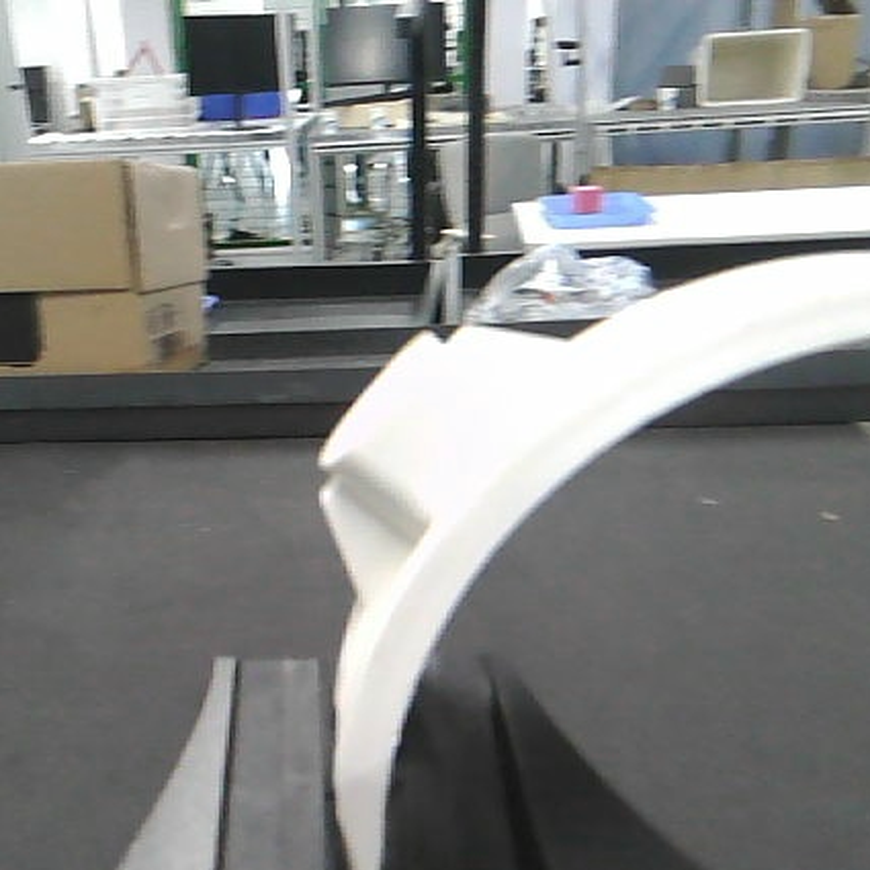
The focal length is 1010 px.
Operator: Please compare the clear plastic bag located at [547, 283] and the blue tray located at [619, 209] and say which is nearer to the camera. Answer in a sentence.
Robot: The nearer one is the clear plastic bag.
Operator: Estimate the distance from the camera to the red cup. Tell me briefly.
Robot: Approximately 220.6 centimeters.
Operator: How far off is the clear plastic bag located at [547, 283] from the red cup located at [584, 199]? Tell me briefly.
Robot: About 64.0 centimeters.
